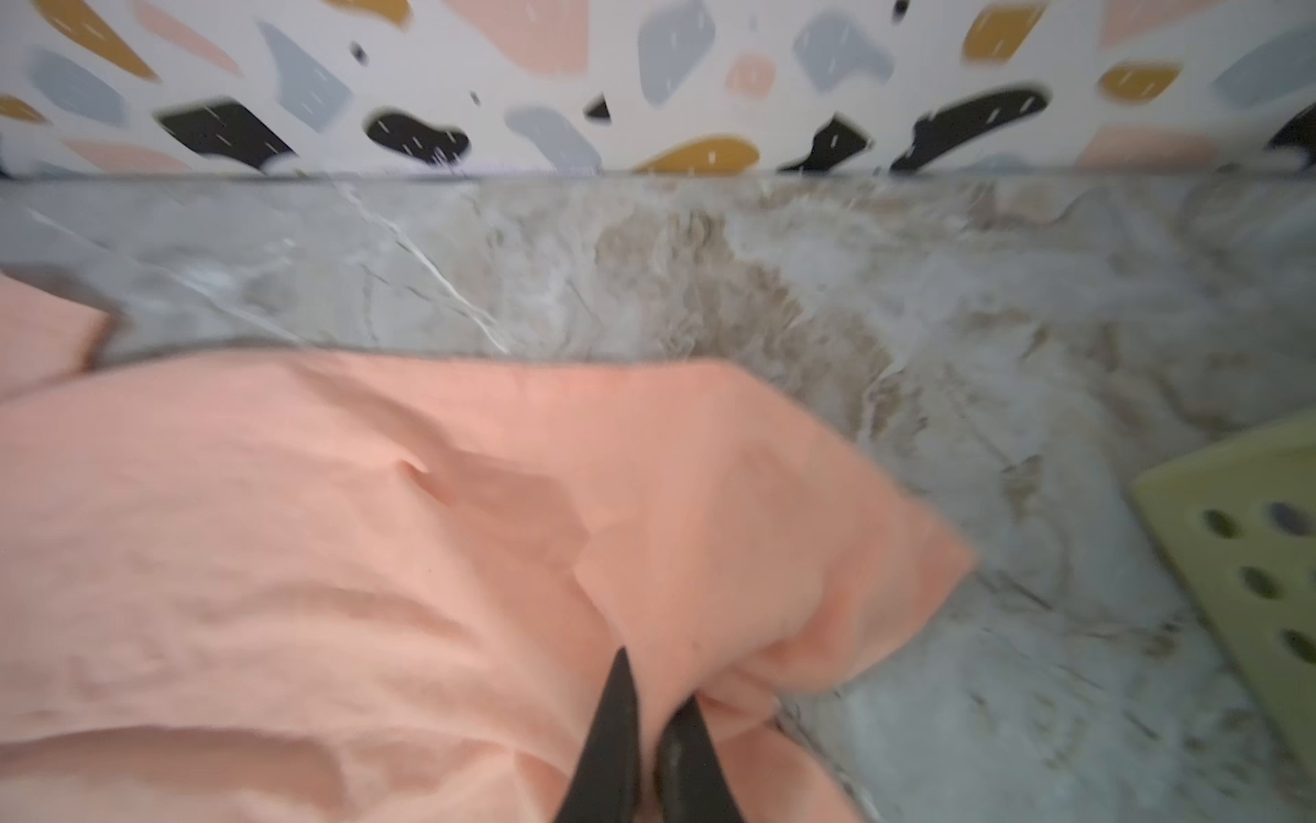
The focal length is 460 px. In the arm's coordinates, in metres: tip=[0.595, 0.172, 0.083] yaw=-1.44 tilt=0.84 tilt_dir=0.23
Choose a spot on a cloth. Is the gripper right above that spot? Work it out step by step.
Cloth: at (335, 564)
Going straight down, the gripper lands at: (661, 644)
Gap right in the image ≈ -0.112 m
Gap up in the image ≈ 0.023 m
Image right, in the arm's axes = (cos(yaw), sin(yaw)) = (cos(-1.44), sin(-1.44)) = (0.130, -0.991)
Image up, in the arm's axes = (-sin(yaw), cos(yaw)) = (0.991, 0.130)
Move = gap right × image right + gap up × image up = -0.112 × (0.130, -0.991) + 0.023 × (0.991, 0.130) = (0.008, 0.114) m
New position = tip + move = (0.595, 0.172) + (0.008, 0.114) = (0.603, 0.286) m
Distance to move = √(0.008² + 0.114²) = 0.114 m
Lined up (within 0.02 m)? 0.114 ≥ 0.02, so no
